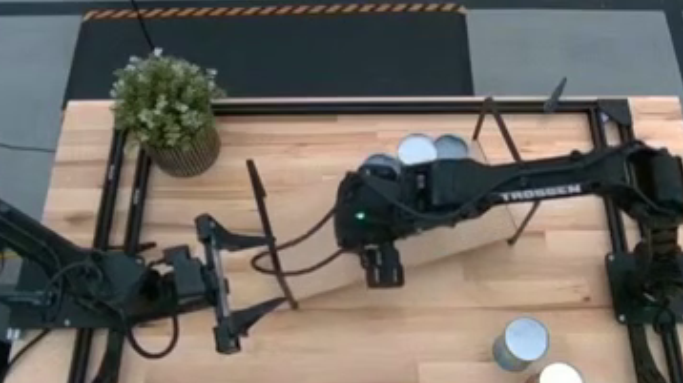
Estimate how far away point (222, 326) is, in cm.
75.0
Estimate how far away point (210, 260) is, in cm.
80.0
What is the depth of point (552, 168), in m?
0.699
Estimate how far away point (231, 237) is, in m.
0.796
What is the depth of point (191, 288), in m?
0.716
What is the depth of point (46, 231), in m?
0.763
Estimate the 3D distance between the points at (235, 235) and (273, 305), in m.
0.106
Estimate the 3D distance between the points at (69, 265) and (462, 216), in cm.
50.1
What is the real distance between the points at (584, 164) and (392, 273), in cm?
31.3
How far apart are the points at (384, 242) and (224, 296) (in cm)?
23.7
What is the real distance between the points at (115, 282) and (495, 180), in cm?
45.7
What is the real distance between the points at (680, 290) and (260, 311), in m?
0.630
